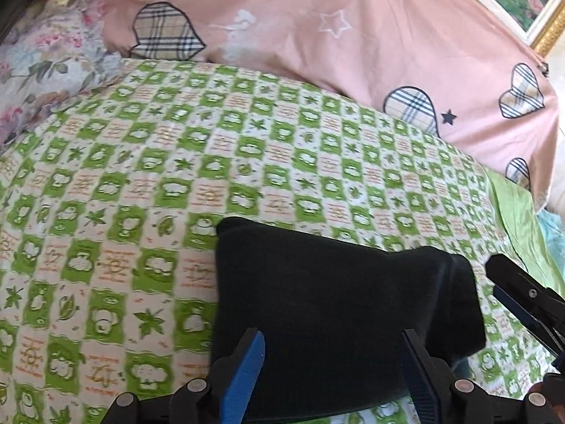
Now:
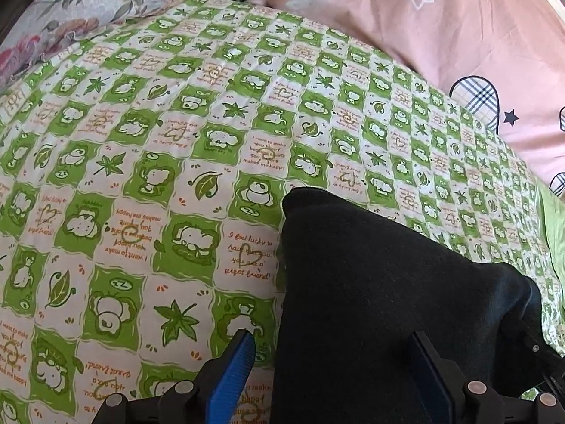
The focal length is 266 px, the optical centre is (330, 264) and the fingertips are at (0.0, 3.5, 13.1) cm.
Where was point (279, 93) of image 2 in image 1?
[218, 143]
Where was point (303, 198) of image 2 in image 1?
[224, 226]
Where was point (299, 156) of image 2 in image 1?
[235, 194]
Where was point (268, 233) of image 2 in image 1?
[212, 256]
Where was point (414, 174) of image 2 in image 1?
[345, 189]
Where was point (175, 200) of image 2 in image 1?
[144, 239]
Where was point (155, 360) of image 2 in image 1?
[136, 350]
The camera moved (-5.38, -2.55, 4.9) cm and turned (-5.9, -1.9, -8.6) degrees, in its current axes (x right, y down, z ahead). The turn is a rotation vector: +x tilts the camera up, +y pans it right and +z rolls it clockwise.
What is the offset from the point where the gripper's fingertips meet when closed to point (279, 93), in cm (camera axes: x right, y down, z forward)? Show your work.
Same point in image 1: (218, 143)
Lens distortion: too large to triangulate
Depth ≈ 23.5 cm
Right of the camera ≈ -5.4 cm
Down from the camera ≈ -18.1 cm
Offset = (right, down, depth) − fingertips = (-5.4, -18.1, 23.5) − (0.0, 3.5, 13.1) = (-5.4, -21.6, 10.4) cm
If I closed now, would that point be between the fingertips? no
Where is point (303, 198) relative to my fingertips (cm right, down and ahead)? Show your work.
Same point in image 1: (224, 226)
Lens distortion: too large to triangulate
Depth ≈ 15.1 cm
Right of the camera = (x − centre x) × depth / focal length = (303 − 330) × 15.1 / 266 = -1.5 cm
Down from the camera = (y − centre y) × depth / focal length = (198 − 264) × 15.1 / 266 = -3.7 cm
Offset = (right, down, depth) − fingertips = (-1.5, -3.7, 15.1) − (0.0, 3.5, 13.1) = (-1.5, -7.2, 2.0) cm
If I closed now, would that point be between the fingertips? no
